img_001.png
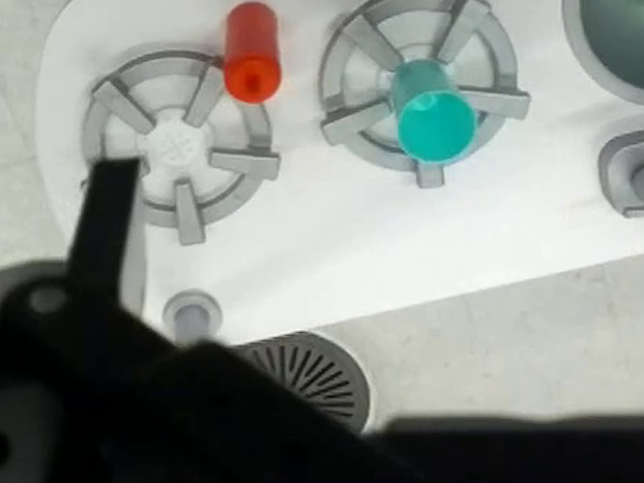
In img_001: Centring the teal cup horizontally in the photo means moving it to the left.
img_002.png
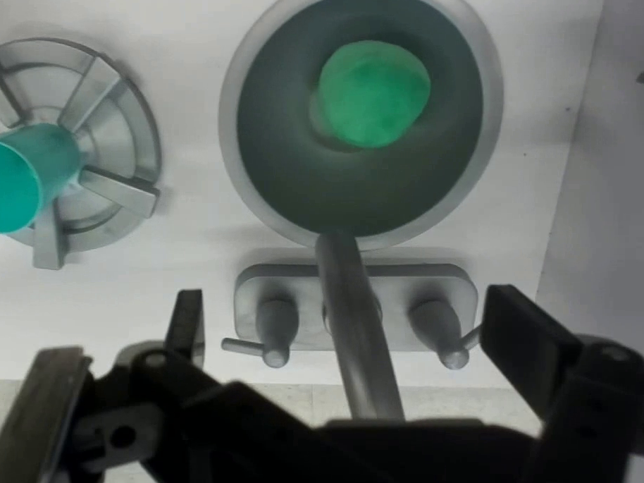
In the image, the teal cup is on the left.
